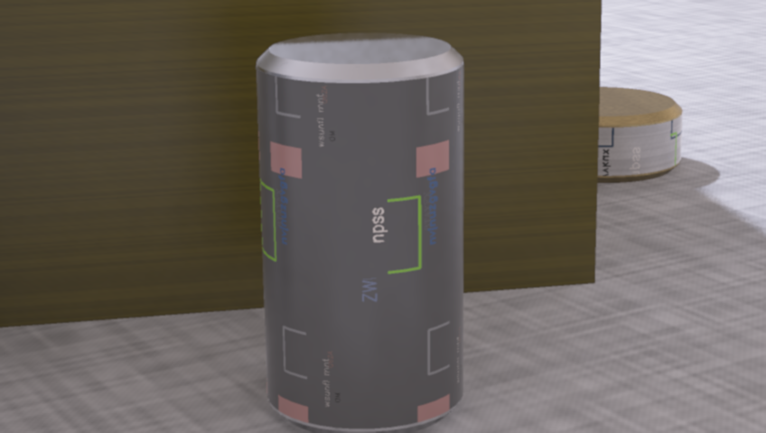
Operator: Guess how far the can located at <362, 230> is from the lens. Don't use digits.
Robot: four hundred ninety-eight millimetres
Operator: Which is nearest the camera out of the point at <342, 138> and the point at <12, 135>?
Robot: the point at <342, 138>
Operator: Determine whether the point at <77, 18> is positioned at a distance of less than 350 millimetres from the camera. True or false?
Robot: false
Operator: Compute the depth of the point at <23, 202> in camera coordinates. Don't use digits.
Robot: six hundred sixteen millimetres
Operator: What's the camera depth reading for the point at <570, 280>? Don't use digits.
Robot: six hundred sixty-nine millimetres
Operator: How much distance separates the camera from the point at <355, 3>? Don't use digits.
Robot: six hundred twenty millimetres
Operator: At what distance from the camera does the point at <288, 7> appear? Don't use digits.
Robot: six hundred sixteen millimetres
